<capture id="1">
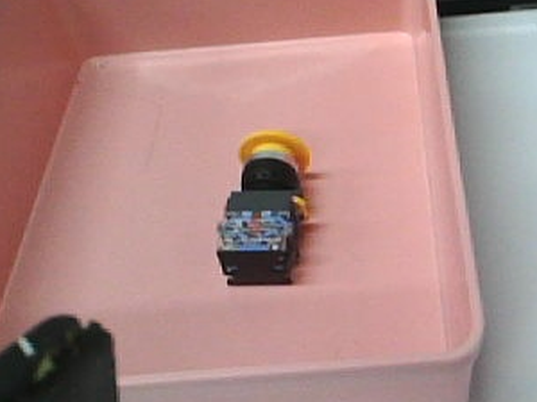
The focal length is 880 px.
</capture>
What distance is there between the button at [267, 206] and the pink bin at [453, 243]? 12.1cm
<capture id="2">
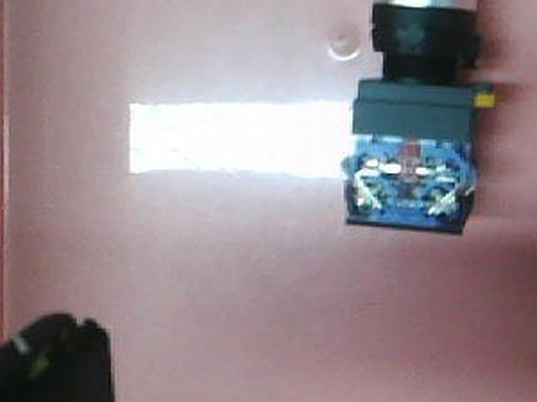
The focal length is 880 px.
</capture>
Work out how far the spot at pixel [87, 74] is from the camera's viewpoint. 28.7cm
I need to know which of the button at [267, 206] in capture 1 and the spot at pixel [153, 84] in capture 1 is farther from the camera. The spot at pixel [153, 84] in capture 1
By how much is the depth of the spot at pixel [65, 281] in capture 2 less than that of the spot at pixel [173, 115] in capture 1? 25.5cm
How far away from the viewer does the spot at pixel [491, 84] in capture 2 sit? 23.7cm
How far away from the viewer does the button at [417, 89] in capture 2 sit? 23.5cm
